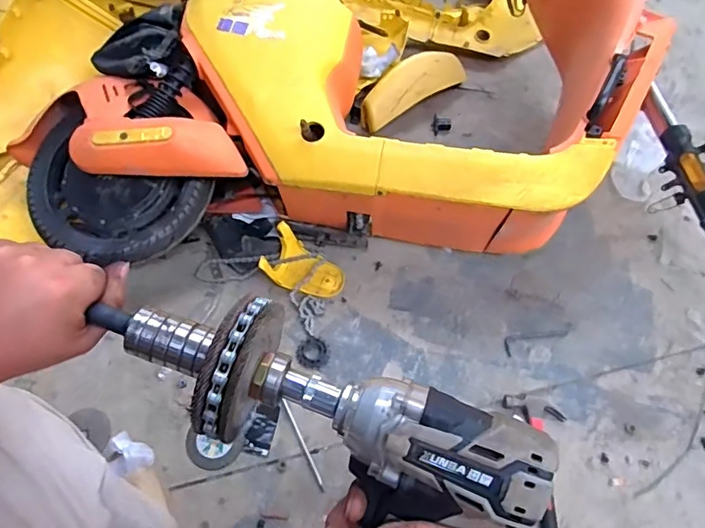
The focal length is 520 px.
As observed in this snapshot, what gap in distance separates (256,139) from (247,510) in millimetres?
654

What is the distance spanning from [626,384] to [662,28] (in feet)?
2.097

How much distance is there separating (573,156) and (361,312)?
1.548 feet

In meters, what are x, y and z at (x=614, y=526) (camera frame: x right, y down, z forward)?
(0.417, 0.419, 0.836)

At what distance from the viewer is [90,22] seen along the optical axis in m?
1.119

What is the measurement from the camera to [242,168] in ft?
3.133

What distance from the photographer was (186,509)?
0.833m

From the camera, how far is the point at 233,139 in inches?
38.65

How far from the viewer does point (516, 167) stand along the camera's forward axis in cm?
86.6

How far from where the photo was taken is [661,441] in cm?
90.6

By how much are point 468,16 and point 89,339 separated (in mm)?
1429

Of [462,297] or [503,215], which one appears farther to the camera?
[462,297]

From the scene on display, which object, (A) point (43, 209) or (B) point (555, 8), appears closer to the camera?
(A) point (43, 209)

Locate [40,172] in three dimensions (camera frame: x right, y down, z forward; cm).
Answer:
(-64.4, -18.9, 104.2)

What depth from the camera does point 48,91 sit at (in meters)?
1.092

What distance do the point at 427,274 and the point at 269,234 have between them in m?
0.352

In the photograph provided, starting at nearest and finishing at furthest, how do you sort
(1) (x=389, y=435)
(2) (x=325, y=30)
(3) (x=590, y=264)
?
(1) (x=389, y=435)
(2) (x=325, y=30)
(3) (x=590, y=264)

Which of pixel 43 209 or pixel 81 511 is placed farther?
pixel 43 209

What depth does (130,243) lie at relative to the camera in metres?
0.979

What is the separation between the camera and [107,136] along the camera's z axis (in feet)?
3.096

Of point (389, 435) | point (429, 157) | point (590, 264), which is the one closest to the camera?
point (389, 435)

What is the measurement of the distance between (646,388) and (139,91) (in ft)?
3.619

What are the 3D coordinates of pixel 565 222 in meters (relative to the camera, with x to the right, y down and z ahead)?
(0.475, -0.093, 1.180)
